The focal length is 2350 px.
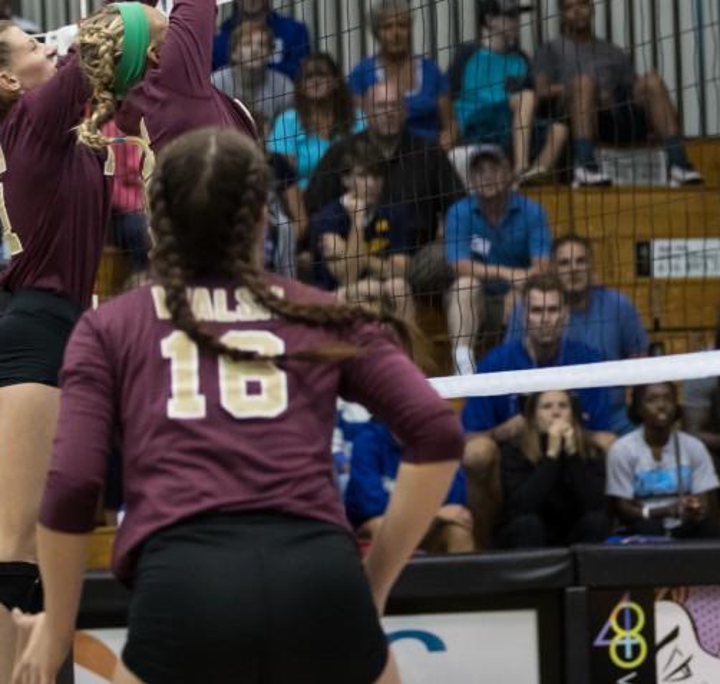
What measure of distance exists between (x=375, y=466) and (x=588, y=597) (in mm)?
1216

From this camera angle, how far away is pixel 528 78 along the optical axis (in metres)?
11.3

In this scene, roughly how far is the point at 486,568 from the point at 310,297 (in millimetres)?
5639

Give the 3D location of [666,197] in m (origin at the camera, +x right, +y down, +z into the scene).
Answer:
(1.50, -0.71, 11.46)

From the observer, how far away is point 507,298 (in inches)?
401

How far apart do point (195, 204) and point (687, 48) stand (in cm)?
976

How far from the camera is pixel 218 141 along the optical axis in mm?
3899

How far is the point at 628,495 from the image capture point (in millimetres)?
10185

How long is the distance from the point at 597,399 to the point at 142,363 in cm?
692

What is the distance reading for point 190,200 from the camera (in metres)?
3.87

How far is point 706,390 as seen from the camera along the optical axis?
1082 cm

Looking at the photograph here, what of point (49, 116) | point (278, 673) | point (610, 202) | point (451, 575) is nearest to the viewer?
point (278, 673)

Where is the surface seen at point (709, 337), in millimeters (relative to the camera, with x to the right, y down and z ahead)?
(1630, -19, 10894)

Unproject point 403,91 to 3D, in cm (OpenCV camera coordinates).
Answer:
(21, -119, 1111)

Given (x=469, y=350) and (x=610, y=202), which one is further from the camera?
(x=610, y=202)

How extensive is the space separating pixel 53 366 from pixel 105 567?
15.2ft

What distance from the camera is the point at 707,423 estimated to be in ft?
35.3

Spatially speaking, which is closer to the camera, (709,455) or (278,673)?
(278,673)

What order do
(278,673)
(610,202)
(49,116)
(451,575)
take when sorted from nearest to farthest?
(278,673) < (49,116) < (451,575) < (610,202)

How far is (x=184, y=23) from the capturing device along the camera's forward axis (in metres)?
5.33

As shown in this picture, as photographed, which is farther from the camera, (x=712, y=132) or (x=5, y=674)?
(x=712, y=132)

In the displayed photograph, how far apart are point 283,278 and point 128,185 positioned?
4.31 meters

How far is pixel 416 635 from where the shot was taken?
31.1 feet
